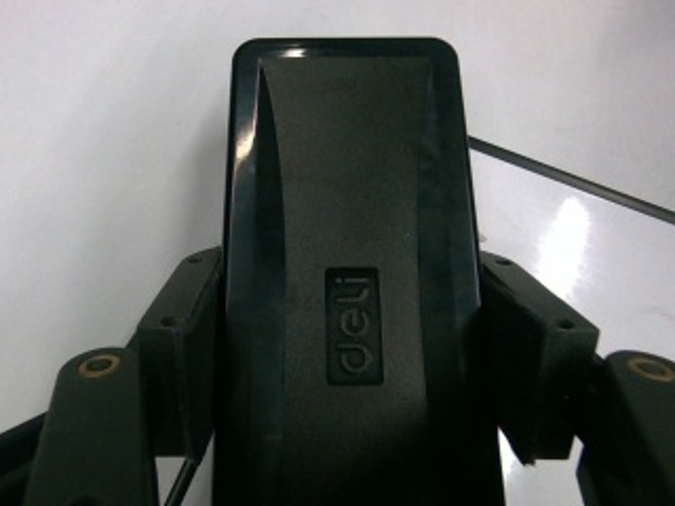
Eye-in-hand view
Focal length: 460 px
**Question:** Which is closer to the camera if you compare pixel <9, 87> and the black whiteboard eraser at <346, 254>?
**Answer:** The black whiteboard eraser at <346, 254> is closer to the camera.

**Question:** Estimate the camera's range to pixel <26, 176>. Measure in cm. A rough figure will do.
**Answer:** 13 centimetres from the camera.

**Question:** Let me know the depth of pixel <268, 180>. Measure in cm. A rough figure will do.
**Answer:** 8 centimetres from the camera.

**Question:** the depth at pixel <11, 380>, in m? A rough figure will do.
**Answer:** I'd say 0.12 metres.

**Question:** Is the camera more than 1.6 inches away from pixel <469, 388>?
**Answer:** yep

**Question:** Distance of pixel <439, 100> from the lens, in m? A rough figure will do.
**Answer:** Its depth is about 0.09 metres.

